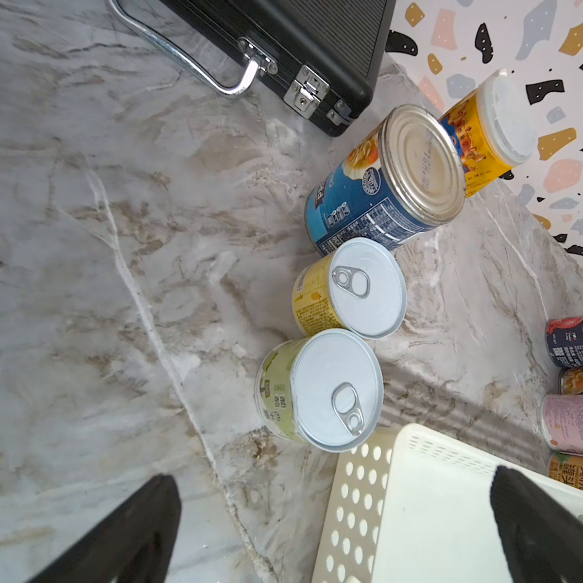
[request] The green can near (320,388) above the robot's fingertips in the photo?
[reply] Yes
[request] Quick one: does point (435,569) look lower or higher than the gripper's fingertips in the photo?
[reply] Lower
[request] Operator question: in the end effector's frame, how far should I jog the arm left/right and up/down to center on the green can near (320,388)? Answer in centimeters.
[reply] Left 1.0cm, down 5.3cm
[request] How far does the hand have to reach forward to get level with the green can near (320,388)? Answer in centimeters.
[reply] About 10.2cm
